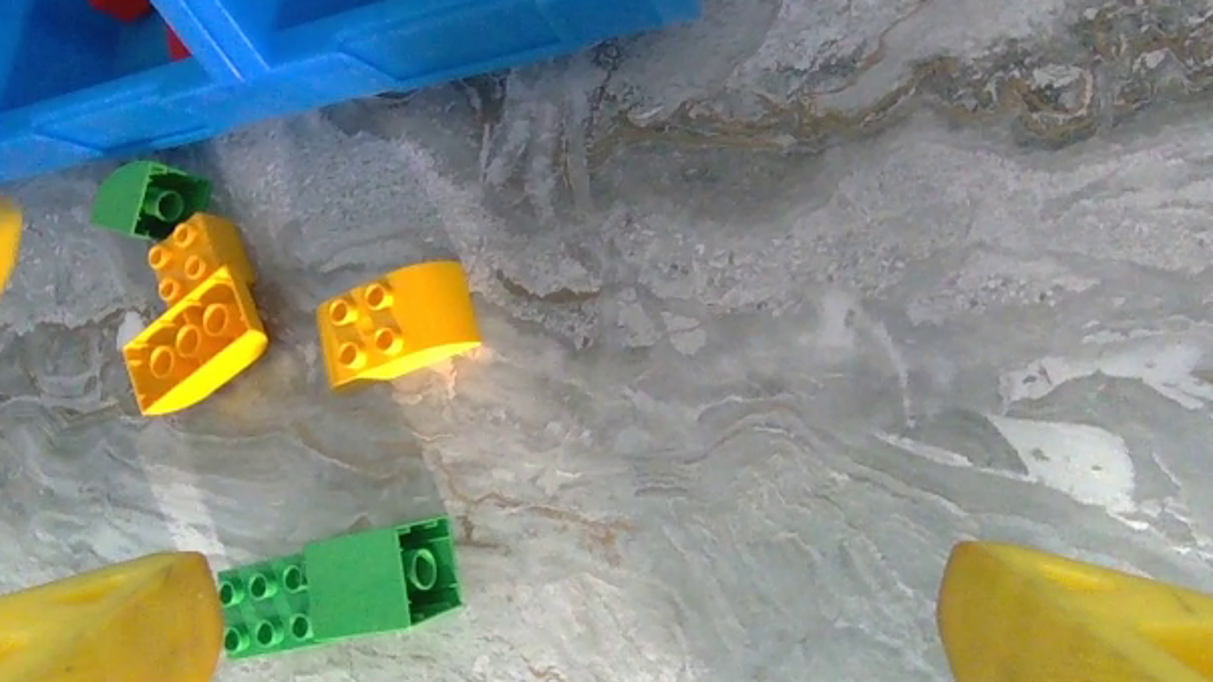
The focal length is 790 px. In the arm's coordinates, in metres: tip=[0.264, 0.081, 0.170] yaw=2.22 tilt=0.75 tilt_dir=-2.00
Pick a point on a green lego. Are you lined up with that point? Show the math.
Green lego: pixel (147, 198)
Going straight down, the gripper lands at: (792, 502)
Gap right in the image ≈ -0.248 m
Gap up in the image ≈ 0.123 m
Image right, in the arm's axes = (cos(yaw), sin(yaw)) = (cos(2.22), sin(2.22)) = (-0.605, 0.797)
Image up, in the arm's axes = (-sin(yaw), cos(yaw)) = (-0.797, -0.605)
Move = gap right × image right + gap up × image up = -0.248 × (-0.605, 0.797) + 0.123 × (-0.797, -0.605) = (0.052, -0.272) m
Target = tip + move = (0.264, 0.081) + (0.052, -0.272) = (0.316, -0.191) m
Length of the move = √(0.052² + (-0.272)²) = 0.277 m
Lined up (within 0.02 m)? 0.277 ≥ 0.02, so no
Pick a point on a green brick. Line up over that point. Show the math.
Green brick: pixel (262, 594)
Going straight down, the gripper lands at: (792, 502)
Gap right in the image ≈ -0.181 m
Gap up in the image ≈ -0.031 m
Image right, in the arm's axes = (cos(yaw), sin(yaw)) = (cos(2.22), sin(2.22)) = (-0.605, 0.797)
Image up, in the arm's axes = (-sin(yaw), cos(yaw)) = (-0.797, -0.605)
Move = gap right × image right + gap up × image up = -0.181 × (-0.605, 0.797) + (-0.031) × (-0.797, -0.605) = (0.134, -0.126) m
Target = tip + move = (0.264, 0.081) + (0.134, -0.126) = (0.398, -0.045) m
Length of the move = √(0.134² + (-0.126)²) = 0.184 m
Lined up to begin with (within 0.02 m)? 0.184 ≥ 0.02, so no
